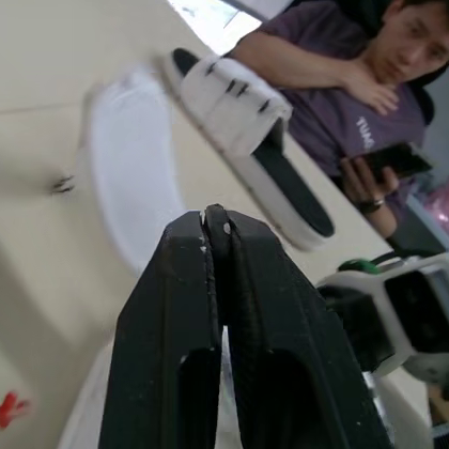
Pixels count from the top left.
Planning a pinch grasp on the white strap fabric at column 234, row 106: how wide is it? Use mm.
104mm
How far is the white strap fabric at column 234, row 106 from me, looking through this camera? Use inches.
17in
